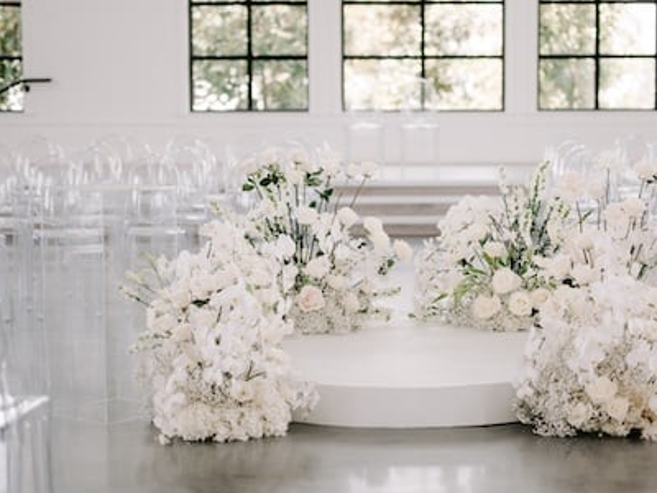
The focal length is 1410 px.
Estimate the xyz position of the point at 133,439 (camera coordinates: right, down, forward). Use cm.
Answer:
(-75, 74, 549)

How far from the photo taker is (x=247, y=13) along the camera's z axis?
15.1m

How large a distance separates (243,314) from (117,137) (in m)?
9.94

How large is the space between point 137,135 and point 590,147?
481 cm

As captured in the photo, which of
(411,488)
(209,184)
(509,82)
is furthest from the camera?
(509,82)

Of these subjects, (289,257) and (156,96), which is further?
(156,96)

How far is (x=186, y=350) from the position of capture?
5.34 meters

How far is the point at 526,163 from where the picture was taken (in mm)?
14652

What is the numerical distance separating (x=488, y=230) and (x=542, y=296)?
1.90 ft

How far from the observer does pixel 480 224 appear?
6459 mm

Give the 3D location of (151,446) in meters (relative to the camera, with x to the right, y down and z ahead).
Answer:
(-0.67, 0.75, 5.37)

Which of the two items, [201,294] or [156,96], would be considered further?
[156,96]

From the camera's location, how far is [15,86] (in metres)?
15.3

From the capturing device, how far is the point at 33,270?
31.2ft

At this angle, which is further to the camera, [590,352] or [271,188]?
[271,188]

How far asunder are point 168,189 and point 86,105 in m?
6.22

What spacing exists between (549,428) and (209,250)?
1545 millimetres

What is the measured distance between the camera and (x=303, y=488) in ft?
15.6

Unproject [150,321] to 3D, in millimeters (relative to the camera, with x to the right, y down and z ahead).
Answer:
(-685, 288, 5470)

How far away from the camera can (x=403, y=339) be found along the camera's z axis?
6.44m

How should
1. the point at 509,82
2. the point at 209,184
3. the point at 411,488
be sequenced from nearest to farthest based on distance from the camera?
the point at 411,488 < the point at 209,184 < the point at 509,82

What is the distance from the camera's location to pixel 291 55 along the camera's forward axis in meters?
15.1

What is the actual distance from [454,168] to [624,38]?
2.44 m
